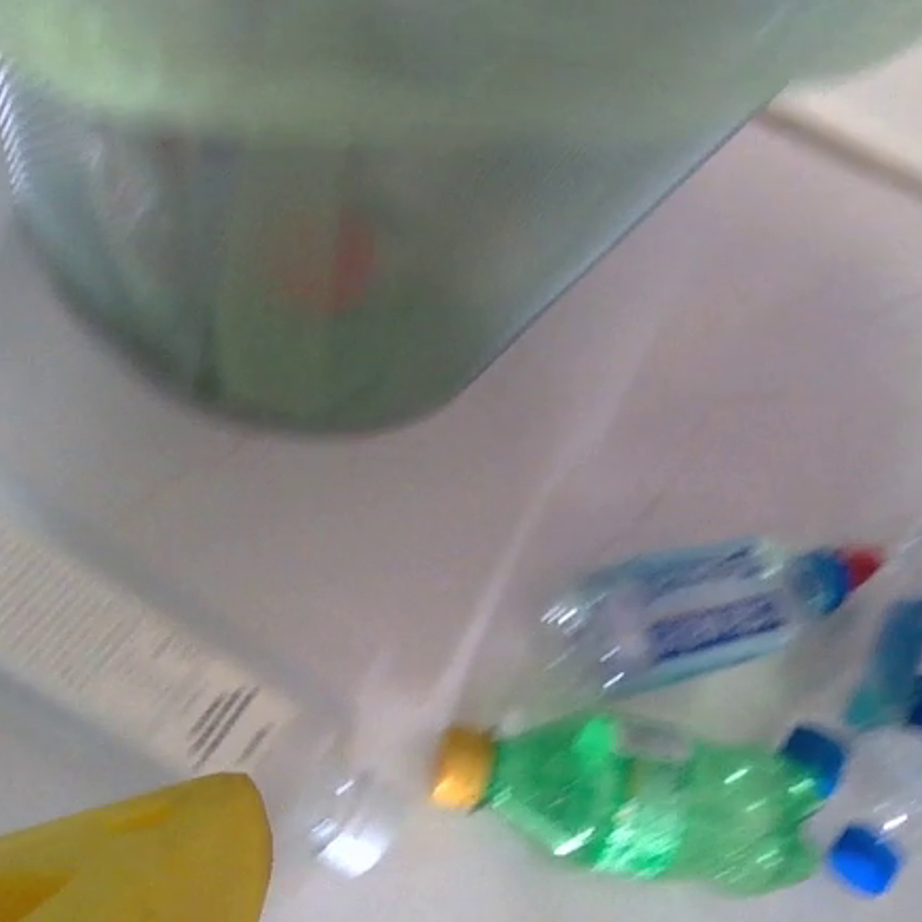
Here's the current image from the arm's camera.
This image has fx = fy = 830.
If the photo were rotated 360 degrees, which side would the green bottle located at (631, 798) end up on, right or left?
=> right
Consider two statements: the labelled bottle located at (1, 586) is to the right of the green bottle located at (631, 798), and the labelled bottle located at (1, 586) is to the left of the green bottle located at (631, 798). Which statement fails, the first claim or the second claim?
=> the first claim
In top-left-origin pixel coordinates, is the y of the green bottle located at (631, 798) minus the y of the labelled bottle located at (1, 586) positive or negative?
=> positive
